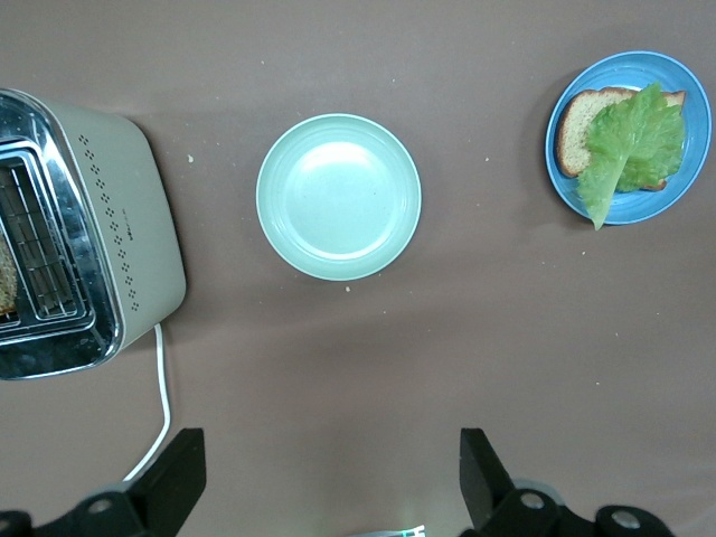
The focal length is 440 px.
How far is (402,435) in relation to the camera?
62.2 cm

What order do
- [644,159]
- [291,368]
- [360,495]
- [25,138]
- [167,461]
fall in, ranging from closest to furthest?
[167,461] → [25,138] → [644,159] → [291,368] → [360,495]

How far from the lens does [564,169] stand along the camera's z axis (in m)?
0.522

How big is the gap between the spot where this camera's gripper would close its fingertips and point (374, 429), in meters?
0.482

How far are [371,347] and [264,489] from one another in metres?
0.275

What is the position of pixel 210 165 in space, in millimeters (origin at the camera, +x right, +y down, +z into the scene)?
(-186, -133, 531)

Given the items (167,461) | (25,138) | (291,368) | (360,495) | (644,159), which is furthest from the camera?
(360,495)

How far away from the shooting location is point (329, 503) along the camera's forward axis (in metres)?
0.646

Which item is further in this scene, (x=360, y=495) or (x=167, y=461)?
(x=360, y=495)

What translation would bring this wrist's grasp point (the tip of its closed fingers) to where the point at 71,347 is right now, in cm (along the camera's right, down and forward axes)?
(-25.3, 0.5, 22.5)

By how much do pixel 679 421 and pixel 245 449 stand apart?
0.630 m

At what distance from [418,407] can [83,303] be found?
17.03 inches

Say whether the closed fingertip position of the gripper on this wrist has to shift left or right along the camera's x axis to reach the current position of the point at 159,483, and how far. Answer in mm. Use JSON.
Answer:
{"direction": "left", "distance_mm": 44}

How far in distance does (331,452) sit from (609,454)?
40.9cm

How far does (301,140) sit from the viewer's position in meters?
0.512

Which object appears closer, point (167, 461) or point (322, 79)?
point (167, 461)

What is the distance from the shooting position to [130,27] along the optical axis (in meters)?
0.495

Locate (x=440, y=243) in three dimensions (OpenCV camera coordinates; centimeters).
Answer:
(10.1, -3.8, 55.9)

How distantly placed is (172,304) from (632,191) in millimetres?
585

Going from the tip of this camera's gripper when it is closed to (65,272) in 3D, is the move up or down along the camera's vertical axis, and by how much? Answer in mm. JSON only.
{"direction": "up", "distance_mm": 63}

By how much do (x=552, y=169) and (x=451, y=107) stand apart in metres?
0.144

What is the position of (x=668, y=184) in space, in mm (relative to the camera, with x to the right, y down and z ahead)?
(381, -111, 533)

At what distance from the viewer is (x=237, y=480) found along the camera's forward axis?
2.079ft

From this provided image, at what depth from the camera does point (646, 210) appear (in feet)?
1.765

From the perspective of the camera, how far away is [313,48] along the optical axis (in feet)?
1.653

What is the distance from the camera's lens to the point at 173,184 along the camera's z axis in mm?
535

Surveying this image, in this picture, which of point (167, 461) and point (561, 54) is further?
point (561, 54)
